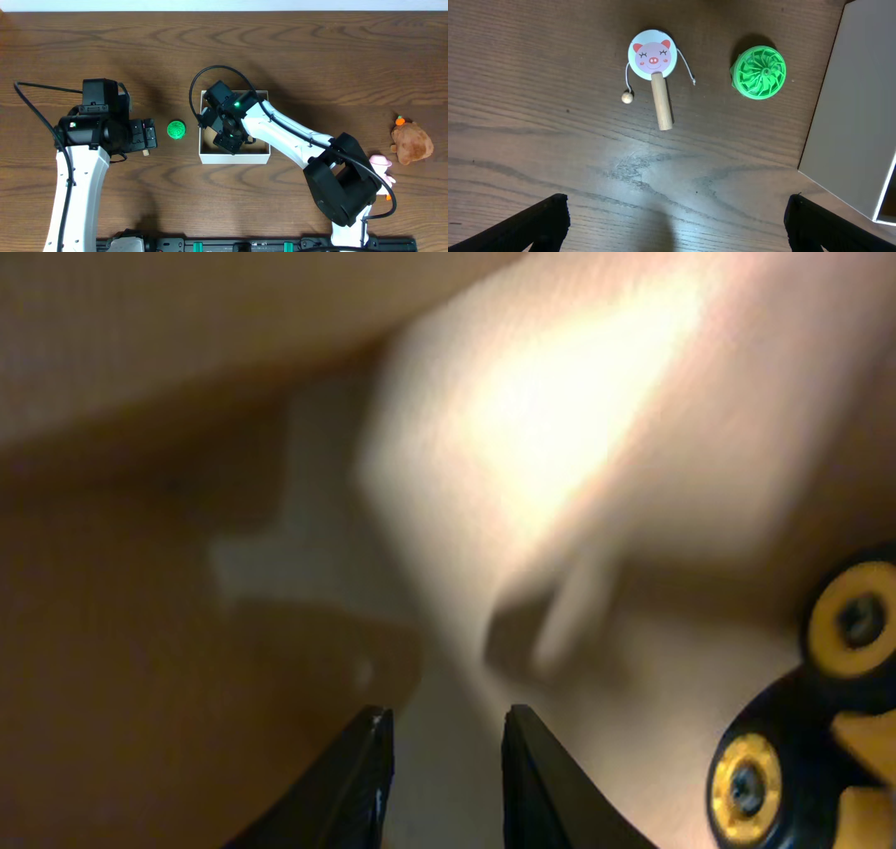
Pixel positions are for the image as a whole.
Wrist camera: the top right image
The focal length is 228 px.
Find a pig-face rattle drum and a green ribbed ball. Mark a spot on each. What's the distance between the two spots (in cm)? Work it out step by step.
Pig-face rattle drum: pixel (653, 60), depth ≈ 23.0 cm
Green ribbed ball: pixel (759, 72), depth ≈ 21.7 cm
Offset in the image plane ≈ 10.4 cm
Depth offset = 23.0 − 21.7 = 1.3 cm
Straight-line distance = √(offset in the image plane² + depth offset²) = √(10.4² + 1.3²) = 10.5 cm
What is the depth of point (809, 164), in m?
0.251
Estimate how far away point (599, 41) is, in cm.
23.6
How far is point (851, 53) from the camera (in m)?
0.217
